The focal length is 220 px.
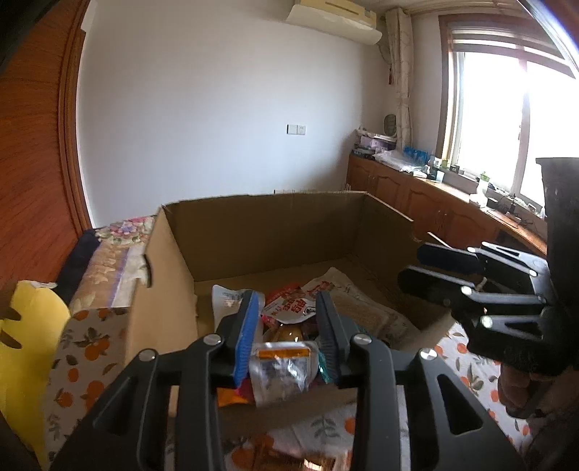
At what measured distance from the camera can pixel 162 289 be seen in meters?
0.17

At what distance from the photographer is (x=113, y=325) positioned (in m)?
0.21

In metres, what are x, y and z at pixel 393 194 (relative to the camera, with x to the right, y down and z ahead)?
(0.835, -0.359, 1.591)

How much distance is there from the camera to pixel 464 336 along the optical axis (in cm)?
23.0

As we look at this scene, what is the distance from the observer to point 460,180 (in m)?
1.27

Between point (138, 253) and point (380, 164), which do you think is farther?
point (380, 164)

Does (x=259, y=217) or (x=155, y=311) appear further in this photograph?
(x=259, y=217)

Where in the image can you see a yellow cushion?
[32,325]

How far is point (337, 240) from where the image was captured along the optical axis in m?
0.36

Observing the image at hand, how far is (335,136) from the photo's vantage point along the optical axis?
1.90m

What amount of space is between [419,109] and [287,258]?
2027mm

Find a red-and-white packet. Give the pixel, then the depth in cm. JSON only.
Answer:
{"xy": [290, 305], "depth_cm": 25.6}

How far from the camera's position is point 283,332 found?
21.1cm

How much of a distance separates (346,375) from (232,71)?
6.265ft

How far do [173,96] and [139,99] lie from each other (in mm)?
285

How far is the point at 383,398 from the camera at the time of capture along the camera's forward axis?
0.05 meters

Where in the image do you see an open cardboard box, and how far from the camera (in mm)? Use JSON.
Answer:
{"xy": [263, 198], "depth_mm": 278}

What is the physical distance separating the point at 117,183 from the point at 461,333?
2153mm

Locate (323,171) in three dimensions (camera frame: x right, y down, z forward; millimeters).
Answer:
(345, -661, 2054)

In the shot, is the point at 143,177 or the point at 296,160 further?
the point at 296,160
